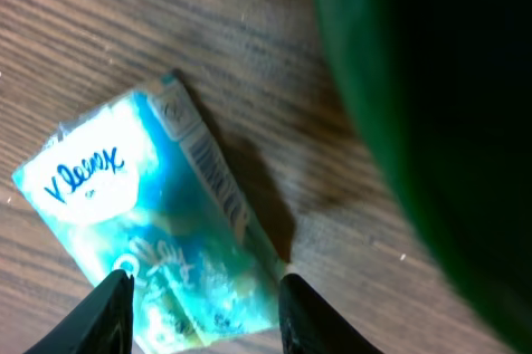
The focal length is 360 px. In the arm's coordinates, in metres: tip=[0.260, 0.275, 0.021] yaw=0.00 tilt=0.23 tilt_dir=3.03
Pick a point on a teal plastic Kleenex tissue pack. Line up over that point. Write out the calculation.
Teal plastic Kleenex tissue pack: at (127, 187)
Spot straight below the gripper: (221, 272)
Error right in the image ≈ -0.025 m
Error up in the image ≈ 0.025 m
Image right, in the arm's axes = (cos(yaw), sin(yaw)) = (cos(0.00), sin(0.00)) = (1.000, 0.000)
Image up, in the arm's axes = (-sin(yaw), cos(yaw)) = (0.000, 1.000)
Move = error right * image right + error up * image up = -0.025 * (1.000, 0.000) + 0.025 * (0.000, 1.000) = (-0.025, 0.025) m
Target = tip + move = (0.260, 0.275) + (-0.025, 0.025) = (0.235, 0.300) m
Length of the move = sqrt((-0.025)^2 + 0.025^2) = 0.035 m
Lined up to begin with (within 0.02 m)? 0.035 >= 0.02, so no
